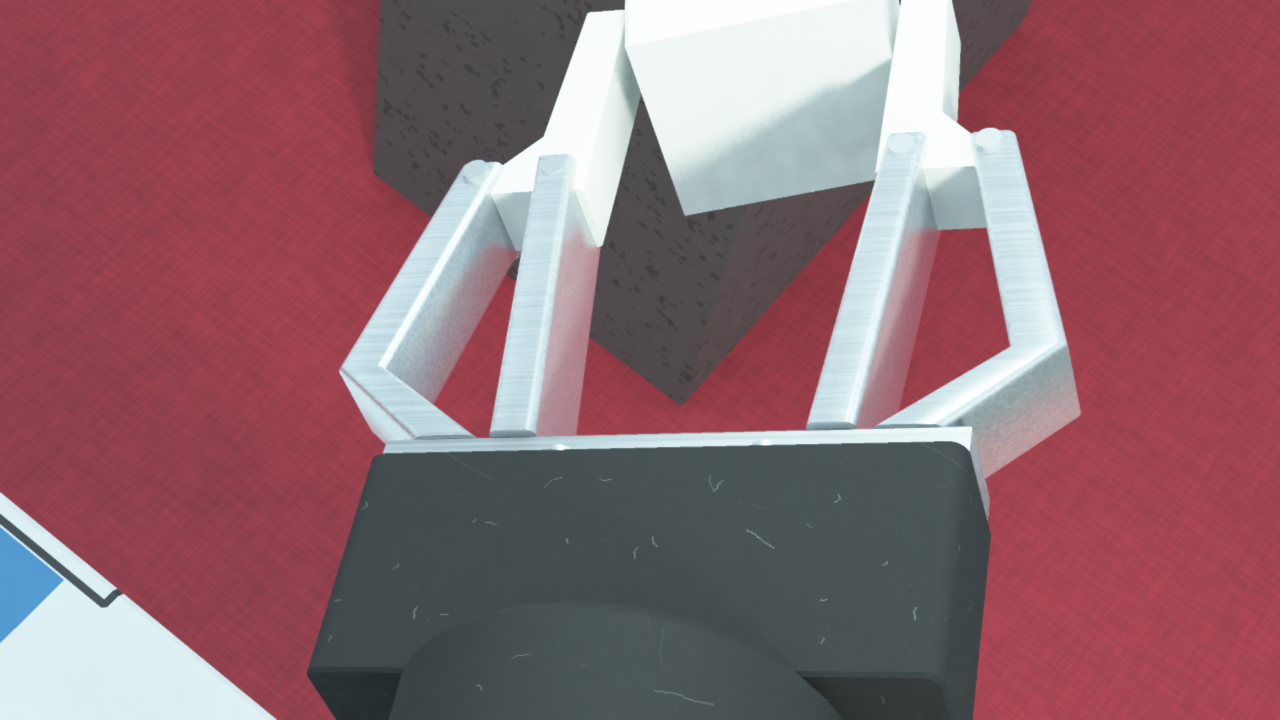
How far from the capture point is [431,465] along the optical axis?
0.378m

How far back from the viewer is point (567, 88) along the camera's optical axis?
1.438 ft

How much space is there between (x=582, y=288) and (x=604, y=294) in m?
1.167

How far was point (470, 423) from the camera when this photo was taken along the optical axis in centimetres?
160.9

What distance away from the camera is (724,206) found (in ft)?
1.474

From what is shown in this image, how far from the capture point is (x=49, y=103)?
168.2cm

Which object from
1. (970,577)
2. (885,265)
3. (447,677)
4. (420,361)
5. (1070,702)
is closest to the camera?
(447,677)

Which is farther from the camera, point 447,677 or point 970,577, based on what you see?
point 970,577

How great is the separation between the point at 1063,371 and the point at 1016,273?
0.061 ft

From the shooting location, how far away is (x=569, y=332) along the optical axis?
407 millimetres

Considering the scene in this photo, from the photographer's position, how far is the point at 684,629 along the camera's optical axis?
0.322 metres

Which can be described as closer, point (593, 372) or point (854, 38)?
point (854, 38)

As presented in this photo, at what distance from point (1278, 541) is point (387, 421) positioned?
1346 millimetres

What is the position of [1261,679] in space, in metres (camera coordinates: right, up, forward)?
(0.422, -0.217, 1.596)

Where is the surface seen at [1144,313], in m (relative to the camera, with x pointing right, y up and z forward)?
(0.368, 0.034, 1.716)

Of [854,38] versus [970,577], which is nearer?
[970,577]

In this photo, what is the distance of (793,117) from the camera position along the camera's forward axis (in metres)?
0.432

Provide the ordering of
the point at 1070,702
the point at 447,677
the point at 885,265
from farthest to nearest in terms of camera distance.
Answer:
the point at 1070,702, the point at 885,265, the point at 447,677

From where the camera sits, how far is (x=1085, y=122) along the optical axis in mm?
1786

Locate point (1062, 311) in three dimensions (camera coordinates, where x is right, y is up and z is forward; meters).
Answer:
(0.307, 0.035, 1.708)

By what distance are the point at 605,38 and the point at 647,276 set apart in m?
1.084

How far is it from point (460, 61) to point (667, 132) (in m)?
1.068

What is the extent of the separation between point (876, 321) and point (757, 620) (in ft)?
0.198
